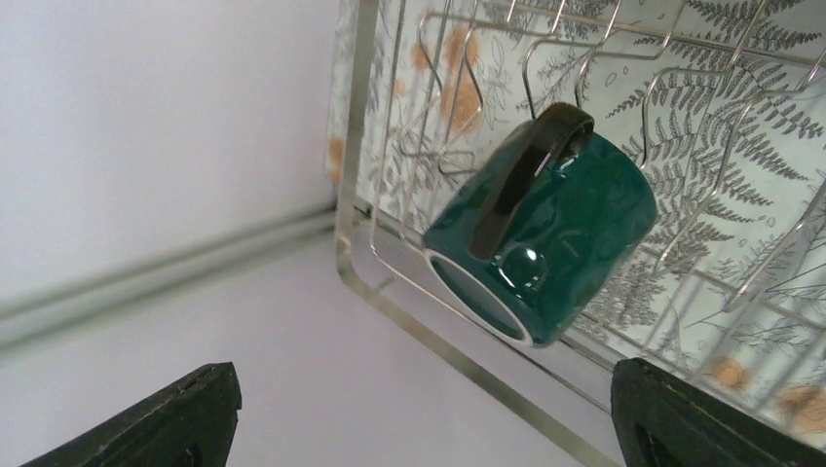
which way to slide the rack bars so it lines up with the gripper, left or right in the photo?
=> left
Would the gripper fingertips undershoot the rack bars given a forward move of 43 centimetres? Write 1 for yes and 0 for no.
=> 0
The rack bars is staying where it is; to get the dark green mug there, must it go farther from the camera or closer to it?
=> farther
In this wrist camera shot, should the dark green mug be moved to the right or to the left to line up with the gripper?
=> left
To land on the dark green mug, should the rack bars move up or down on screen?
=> up
